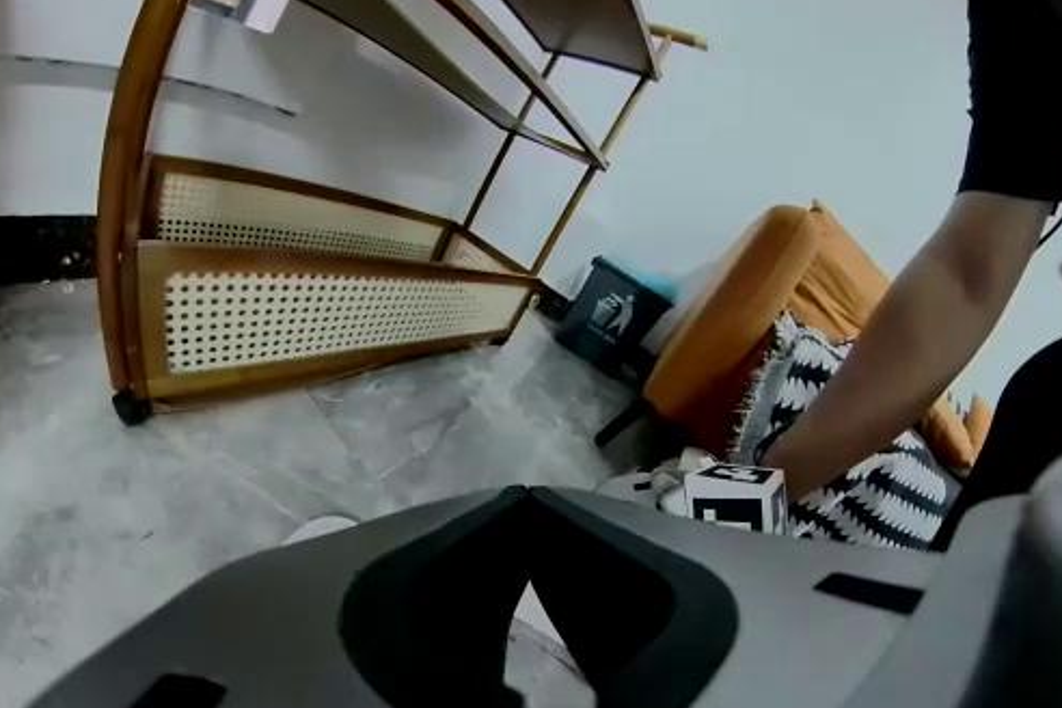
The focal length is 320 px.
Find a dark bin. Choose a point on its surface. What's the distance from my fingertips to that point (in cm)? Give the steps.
Where the fingertips would meet: pixel (552, 477), depth ≈ 11.0 cm
Dark bin: pixel (611, 314), depth ≈ 92.8 cm
Ahead = object depth − fingertip depth = 92.8 − 11.0 = 81.8 cm
Right of the fingertips ≈ 22.9 cm
Down from the fingertips ≈ -9.4 cm
Distance = √(ahead² + right² + down²) = √(81.8² + 22.9² + (-9.4)²) = 85.5 cm
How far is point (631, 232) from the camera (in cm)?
106.4
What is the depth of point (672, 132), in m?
0.965
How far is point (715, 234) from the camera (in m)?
0.975
